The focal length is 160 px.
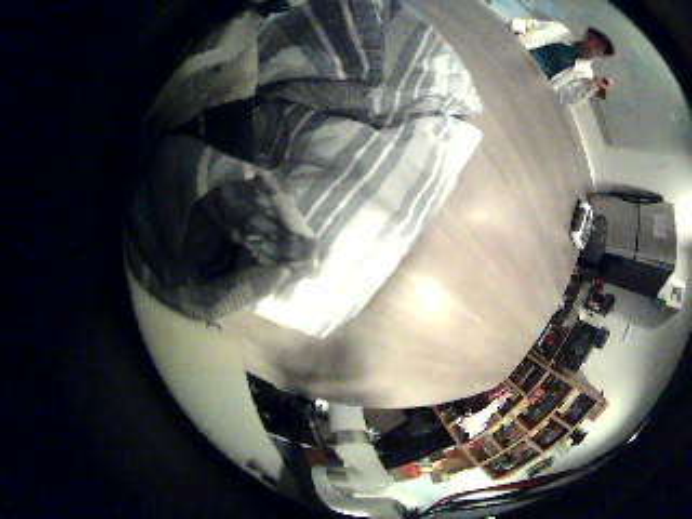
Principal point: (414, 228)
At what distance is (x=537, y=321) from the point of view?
45.8 centimetres

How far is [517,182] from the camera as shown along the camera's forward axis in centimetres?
29.6

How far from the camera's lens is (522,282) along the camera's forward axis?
35.3 centimetres

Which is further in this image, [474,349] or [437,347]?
[474,349]

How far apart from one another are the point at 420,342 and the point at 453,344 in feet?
0.28

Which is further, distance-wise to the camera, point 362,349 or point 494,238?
point 494,238

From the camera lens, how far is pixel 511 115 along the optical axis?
27.3 cm

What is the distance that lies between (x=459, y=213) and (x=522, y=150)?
0.747 feet

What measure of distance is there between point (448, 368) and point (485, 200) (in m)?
0.39

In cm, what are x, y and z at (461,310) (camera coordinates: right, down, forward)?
(8.8, 15.5, 28.2)

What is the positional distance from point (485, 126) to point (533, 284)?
421 mm

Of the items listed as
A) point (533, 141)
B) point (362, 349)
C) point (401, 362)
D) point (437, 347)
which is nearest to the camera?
point (362, 349)

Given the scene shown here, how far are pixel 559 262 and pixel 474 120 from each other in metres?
0.55

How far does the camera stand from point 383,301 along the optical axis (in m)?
0.22

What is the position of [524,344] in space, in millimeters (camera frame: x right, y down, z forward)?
(419, 446, 458)

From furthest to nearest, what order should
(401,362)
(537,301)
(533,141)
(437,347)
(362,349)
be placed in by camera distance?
(537,301) → (533,141) → (437,347) → (401,362) → (362,349)

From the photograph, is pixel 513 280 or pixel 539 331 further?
pixel 539 331

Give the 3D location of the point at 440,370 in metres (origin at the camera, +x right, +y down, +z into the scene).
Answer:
(0.057, 0.326, 0.294)

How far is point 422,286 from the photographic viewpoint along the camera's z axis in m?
0.24

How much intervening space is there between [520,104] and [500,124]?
12.6cm

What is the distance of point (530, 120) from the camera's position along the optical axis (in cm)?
30.3

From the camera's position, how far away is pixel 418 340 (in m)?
0.26

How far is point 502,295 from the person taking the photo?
1.070 ft
